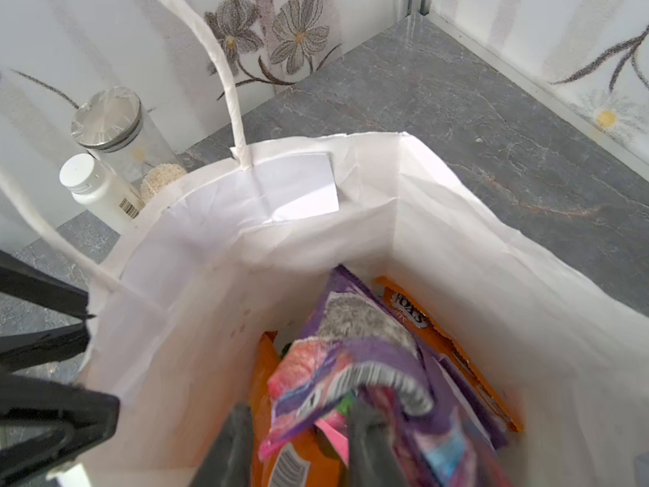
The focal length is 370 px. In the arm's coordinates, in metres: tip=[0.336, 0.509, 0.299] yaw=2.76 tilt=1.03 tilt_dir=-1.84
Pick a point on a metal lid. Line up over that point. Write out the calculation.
Metal lid: at (111, 126)
Where the gripper would land: (347, 450)
Error right in the picture ≈ -0.193 m
Error up in the picture ≈ 0.242 m
Picture right, in the arm's axes = (cos(yaw), sin(yaw)) = (cos(2.76), sin(2.76)) = (-0.928, 0.372)
Picture up, in the arm's axes = (-sin(yaw), cos(yaw)) = (-0.372, -0.928)
Move = error right × picture right + error up × picture up = -0.193 × (-0.928, 0.372) + 0.242 × (-0.372, -0.928) = (0.089, -0.296) m
Goal = tip + move = (0.336, 0.509) + (0.089, -0.296) = (0.425, 0.213) m
Distance to move = √(0.089² + (-0.296)²) = 0.309 m
Lined up before the move (within 0.02 m)? 0.309 ≥ 0.02, so no
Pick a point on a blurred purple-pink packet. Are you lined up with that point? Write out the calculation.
Blurred purple-pink packet: at (348, 370)
Where the gripper would land: (347, 450)
Error right in the picture ≈ 0.013 m
Error up in the picture ≈ 0.025 m
Picture right, in the arm's axes = (cos(yaw), sin(yaw)) = (cos(2.76), sin(2.76)) = (-0.928, 0.372)
Picture up, in the arm's axes = (-sin(yaw), cos(yaw)) = (-0.372, -0.928)
Move = error right × picture right + error up × picture up = 0.013 × (-0.928, 0.372) + 0.025 × (-0.372, -0.928) = (-0.021, -0.018) m
Goal = tip + move = (0.336, 0.509) + (-0.021, -0.018) = (0.315, 0.491) m
Distance to move = √((-0.021)² + (-0.018)²) = 0.028 m
Lined up (within 0.02 m)? 0.028 ≥ 0.02, so no
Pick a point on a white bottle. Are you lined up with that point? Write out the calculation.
White bottle: at (97, 189)
Where the gripper would land: (347, 450)
Error right in the picture ≈ -0.247 m
Error up in the picture ≈ 0.229 m
Picture right, in the arm's axes = (cos(yaw), sin(yaw)) = (cos(2.76), sin(2.76)) = (-0.928, 0.372)
Picture up, in the arm's axes = (-sin(yaw), cos(yaw)) = (-0.372, -0.928)
Move = error right × picture right + error up × picture up = -0.247 × (-0.928, 0.372) + 0.229 × (-0.372, -0.928) = (0.144, -0.304) m
Goal = tip + move = (0.336, 0.509) + (0.144, -0.304) = (0.480, 0.205) m
Distance to move = √(0.144² + (-0.304)²) = 0.336 m
Lined up (within 0.02 m)? 0.336 ≥ 0.02, so no
